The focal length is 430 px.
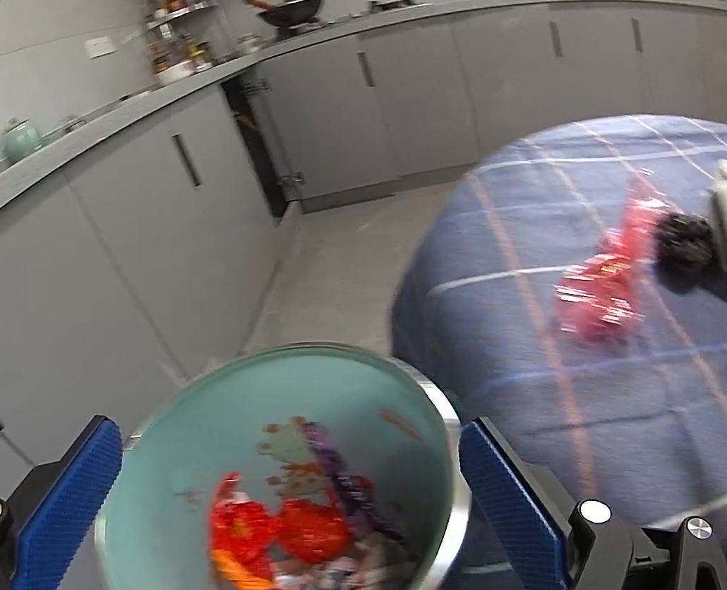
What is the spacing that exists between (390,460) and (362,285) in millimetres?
1131

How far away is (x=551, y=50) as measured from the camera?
1474 millimetres

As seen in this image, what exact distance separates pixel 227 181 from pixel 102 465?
1261mm

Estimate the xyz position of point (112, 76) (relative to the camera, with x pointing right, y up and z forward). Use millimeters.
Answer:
(-1031, 961, 1455)

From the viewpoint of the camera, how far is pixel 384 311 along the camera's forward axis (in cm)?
130.4

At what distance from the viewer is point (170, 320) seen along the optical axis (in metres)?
0.871

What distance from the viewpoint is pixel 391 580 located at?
0.879 feet

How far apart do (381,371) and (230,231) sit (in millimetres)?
1053

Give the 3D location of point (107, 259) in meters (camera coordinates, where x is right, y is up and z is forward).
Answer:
(-0.465, 0.069, 0.694)

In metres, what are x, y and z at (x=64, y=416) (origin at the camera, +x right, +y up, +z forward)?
(-0.458, -0.192, 0.539)

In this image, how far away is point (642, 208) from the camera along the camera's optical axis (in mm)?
239

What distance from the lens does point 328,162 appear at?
1849 mm

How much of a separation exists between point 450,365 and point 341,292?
117.7cm

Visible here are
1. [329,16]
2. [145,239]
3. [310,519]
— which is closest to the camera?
[310,519]

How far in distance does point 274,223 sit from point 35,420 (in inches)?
47.51

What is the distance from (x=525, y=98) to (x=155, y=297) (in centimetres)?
161.3

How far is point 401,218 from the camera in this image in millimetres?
1746

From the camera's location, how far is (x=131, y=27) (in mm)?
1588

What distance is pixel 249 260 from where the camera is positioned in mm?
1315

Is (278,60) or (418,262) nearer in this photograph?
(418,262)

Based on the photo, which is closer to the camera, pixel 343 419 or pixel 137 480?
pixel 137 480

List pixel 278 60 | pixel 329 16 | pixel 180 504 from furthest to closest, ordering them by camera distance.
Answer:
pixel 329 16 → pixel 278 60 → pixel 180 504

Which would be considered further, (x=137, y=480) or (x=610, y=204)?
(x=610, y=204)
